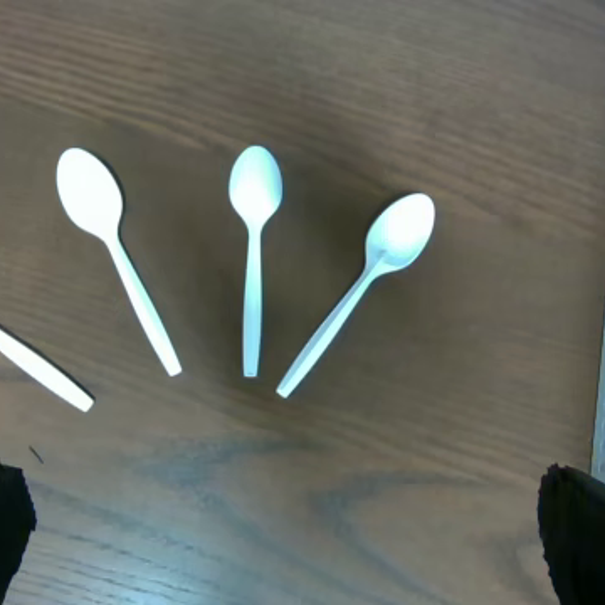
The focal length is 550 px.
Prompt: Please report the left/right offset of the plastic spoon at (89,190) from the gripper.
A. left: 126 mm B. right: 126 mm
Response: A. left: 126 mm

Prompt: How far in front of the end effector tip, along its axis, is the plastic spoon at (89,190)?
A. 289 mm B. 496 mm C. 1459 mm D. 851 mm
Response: A. 289 mm

